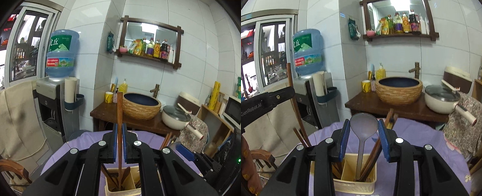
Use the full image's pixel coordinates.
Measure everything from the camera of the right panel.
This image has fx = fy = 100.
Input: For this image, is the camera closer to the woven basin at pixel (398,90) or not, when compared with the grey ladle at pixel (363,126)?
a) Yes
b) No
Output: b) No
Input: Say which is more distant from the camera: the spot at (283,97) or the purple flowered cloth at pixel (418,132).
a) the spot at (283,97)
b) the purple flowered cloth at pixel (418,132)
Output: b) the purple flowered cloth at pixel (418,132)
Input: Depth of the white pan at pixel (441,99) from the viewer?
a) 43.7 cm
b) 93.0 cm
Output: a) 43.7 cm
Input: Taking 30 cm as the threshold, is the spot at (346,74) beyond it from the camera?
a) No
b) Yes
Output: b) Yes
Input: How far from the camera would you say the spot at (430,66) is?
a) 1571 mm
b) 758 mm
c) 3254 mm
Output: b) 758 mm
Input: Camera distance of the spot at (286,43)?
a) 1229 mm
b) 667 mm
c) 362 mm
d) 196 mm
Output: b) 667 mm
